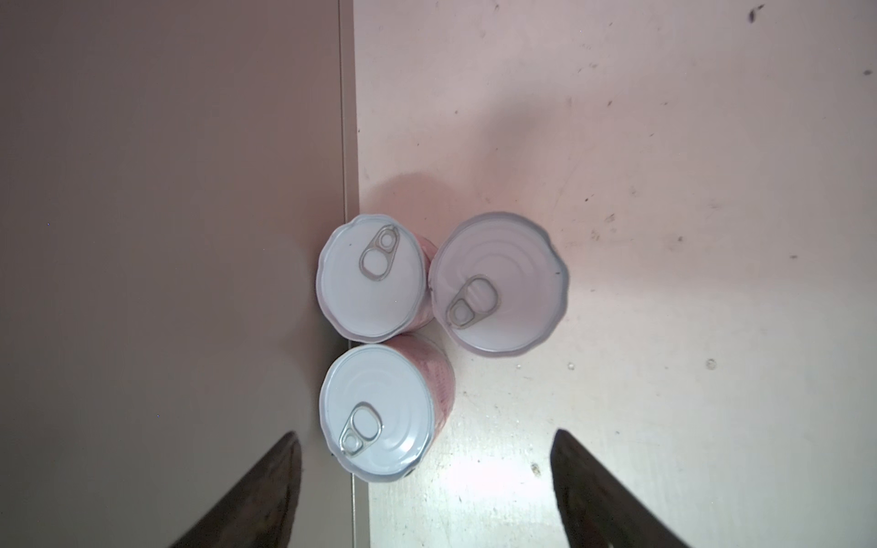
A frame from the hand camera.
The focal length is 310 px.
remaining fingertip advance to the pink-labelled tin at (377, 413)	6.7 cm
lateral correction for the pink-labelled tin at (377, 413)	left
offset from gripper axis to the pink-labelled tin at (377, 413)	2.4 cm to the left; 6.5 cm down
